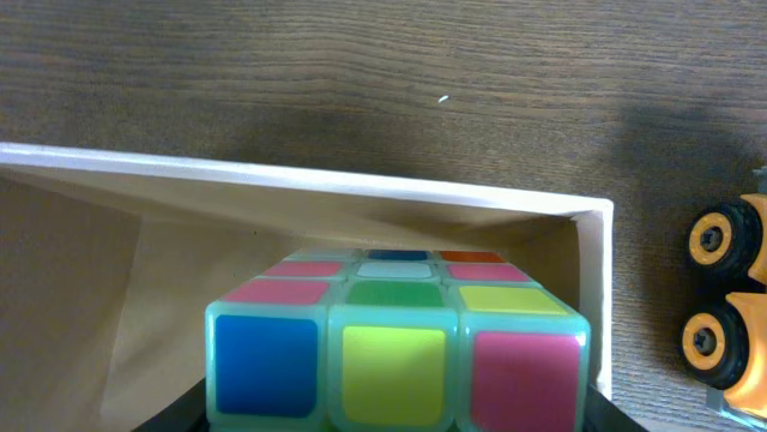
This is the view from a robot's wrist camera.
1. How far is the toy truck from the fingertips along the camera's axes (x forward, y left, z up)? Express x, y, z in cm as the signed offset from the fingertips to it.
[5.3, -13.2, -1.6]
